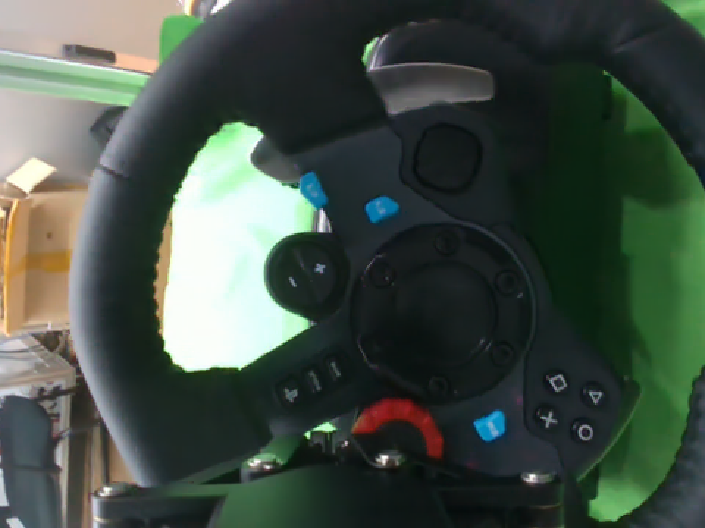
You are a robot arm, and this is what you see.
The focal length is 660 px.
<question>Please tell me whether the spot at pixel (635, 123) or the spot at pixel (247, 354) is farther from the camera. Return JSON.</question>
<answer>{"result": "spot at pixel (247, 354)"}</answer>
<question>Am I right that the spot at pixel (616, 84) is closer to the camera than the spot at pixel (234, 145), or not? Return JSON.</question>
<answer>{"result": true}</answer>
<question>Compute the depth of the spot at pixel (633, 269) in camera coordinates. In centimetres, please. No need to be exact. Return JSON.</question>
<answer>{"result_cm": 37}</answer>
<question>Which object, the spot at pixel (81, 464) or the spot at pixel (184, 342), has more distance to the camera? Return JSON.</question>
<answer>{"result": "spot at pixel (81, 464)"}</answer>
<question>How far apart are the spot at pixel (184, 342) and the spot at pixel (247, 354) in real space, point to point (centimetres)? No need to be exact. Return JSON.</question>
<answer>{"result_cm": 11}</answer>
